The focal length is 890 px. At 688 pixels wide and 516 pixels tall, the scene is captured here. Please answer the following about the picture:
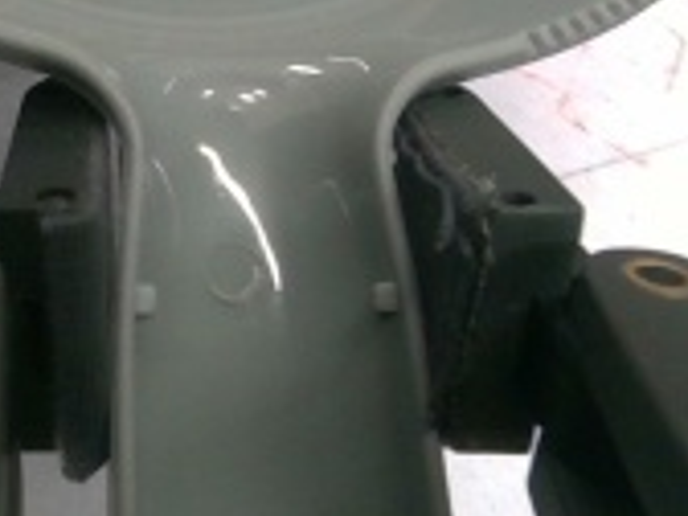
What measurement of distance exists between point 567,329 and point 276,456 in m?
0.029

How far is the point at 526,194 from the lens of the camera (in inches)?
3.38

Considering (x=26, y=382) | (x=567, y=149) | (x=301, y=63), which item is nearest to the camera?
(x=26, y=382)

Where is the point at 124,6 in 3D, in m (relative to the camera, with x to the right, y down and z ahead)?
(-0.029, -0.034, 0.116)

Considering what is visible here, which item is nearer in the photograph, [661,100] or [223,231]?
[223,231]

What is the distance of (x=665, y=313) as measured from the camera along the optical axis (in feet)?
0.261

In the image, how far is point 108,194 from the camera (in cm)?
8.7

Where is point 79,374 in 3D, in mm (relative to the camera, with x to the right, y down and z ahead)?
(-25, 11, 81)

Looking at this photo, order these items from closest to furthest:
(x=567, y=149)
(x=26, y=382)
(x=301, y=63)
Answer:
(x=26, y=382) → (x=301, y=63) → (x=567, y=149)

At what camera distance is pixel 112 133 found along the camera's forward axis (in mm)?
94

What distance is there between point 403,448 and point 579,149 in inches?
4.99

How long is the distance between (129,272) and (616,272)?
0.045 m

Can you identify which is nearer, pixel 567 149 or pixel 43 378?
pixel 43 378

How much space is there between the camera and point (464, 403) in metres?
0.089

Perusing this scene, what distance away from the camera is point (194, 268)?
3.67 inches

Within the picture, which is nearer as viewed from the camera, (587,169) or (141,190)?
(141,190)

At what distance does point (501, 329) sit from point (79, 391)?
0.131 ft

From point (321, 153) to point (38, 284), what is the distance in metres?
0.037

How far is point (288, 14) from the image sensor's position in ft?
0.388

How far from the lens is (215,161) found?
0.099 metres

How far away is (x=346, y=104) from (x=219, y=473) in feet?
0.148

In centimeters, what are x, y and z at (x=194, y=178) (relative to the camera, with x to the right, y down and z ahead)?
(-1.7, -0.9, 9.7)

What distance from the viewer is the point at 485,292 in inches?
3.34
